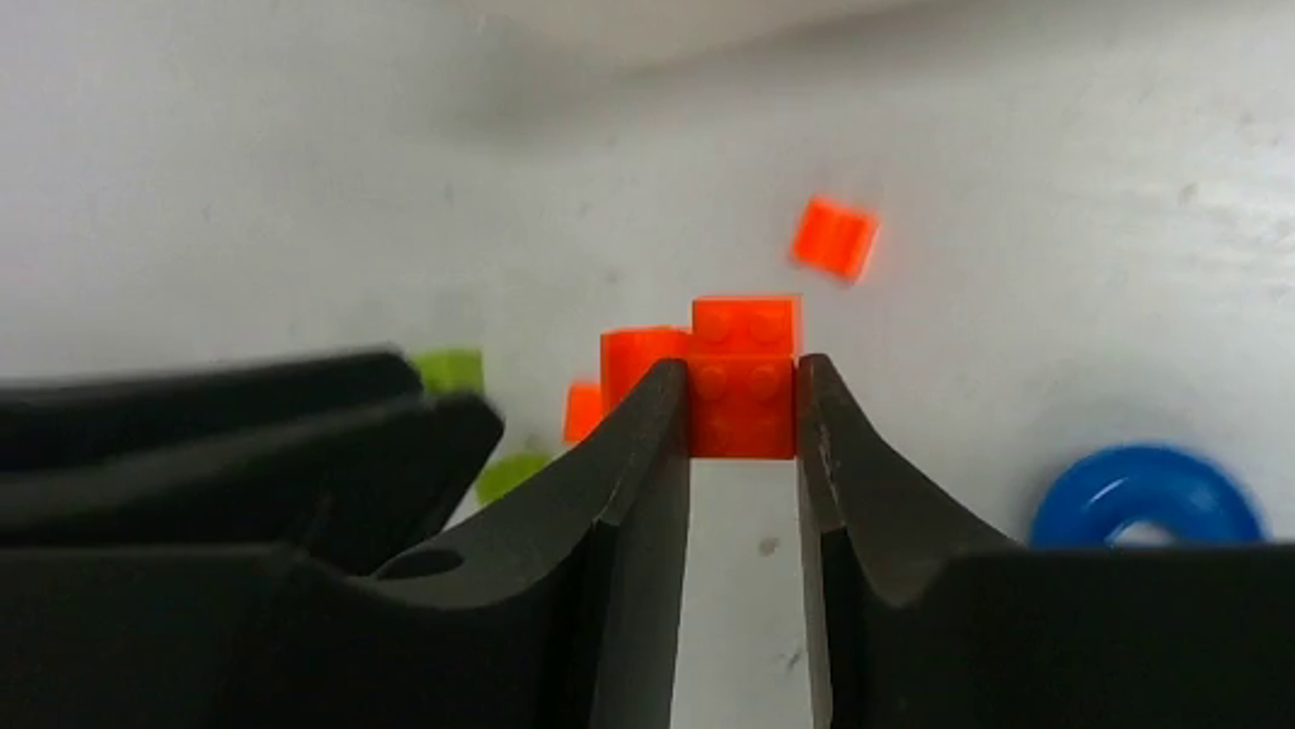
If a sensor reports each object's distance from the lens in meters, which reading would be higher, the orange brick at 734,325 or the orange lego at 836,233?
the orange lego

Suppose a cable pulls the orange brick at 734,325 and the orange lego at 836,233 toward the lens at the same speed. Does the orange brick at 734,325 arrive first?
yes

